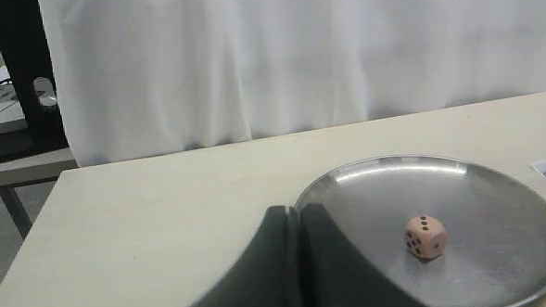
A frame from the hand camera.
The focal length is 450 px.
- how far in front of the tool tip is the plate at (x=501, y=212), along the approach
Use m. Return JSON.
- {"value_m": 0.305}
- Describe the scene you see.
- A pale tabletop stands in front of a hanging whitish cloth. On the right is a round, shiny metal dish with a reddish-brown die in it, and your dark gripper reaches in from the bottom of the view. Part of a dark frame shows in the background on the left.
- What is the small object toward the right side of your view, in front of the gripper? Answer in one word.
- Die
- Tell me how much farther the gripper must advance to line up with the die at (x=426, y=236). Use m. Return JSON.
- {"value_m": 0.243}
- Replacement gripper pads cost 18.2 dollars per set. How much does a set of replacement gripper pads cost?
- A set of replacement gripper pads costs 18.2 dollars.
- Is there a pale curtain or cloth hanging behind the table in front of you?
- Yes, a pale cloth hangs along the back of the table.
